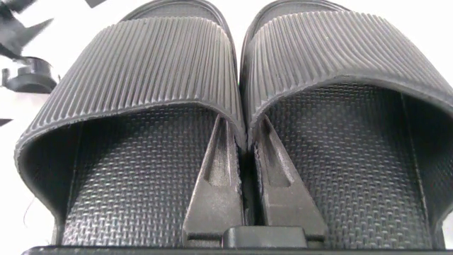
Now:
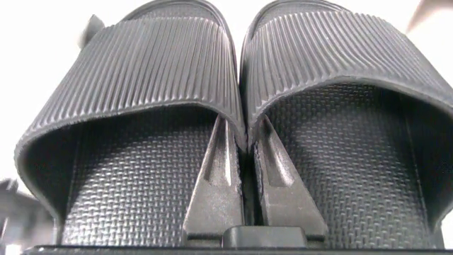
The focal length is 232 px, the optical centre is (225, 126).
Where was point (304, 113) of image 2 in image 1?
moved
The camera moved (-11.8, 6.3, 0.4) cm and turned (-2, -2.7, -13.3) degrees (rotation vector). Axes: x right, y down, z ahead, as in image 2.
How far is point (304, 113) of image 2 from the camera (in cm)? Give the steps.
In image 1: it moved, so can't triangulate
Depth: about 11.2 cm
